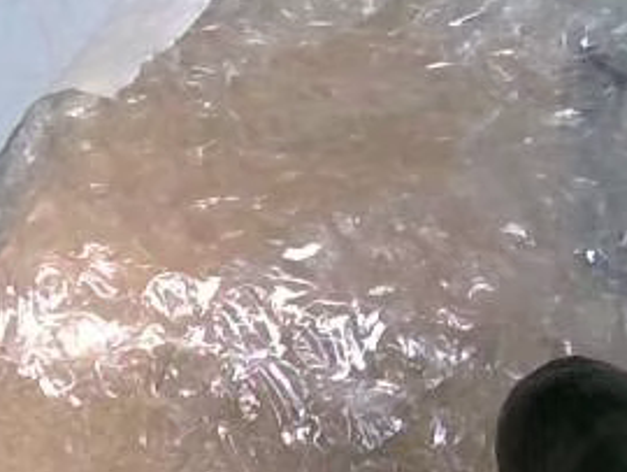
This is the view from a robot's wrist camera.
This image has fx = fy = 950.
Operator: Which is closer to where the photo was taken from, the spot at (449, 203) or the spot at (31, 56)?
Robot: Between the spot at (31, 56) and the spot at (449, 203), the nearer to the camera turns out to be the spot at (449, 203).
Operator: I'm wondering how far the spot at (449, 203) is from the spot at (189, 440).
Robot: The direct distance between the spot at (189, 440) and the spot at (449, 203) works out to 4.7 centimetres.
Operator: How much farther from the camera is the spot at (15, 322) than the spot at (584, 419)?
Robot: Taking the spot at (584, 419) as the reference, the spot at (15, 322) is farther away by 3.4 centimetres.
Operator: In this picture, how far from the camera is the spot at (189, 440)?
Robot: The spot at (189, 440) sits 12.7 centimetres from the camera.
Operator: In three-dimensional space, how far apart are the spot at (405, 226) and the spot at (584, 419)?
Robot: The distance of the spot at (405, 226) from the spot at (584, 419) is about 4.1 centimetres.
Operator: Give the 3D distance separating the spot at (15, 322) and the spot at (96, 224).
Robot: The direct distance between the spot at (15, 322) and the spot at (96, 224) works out to 1.8 centimetres.
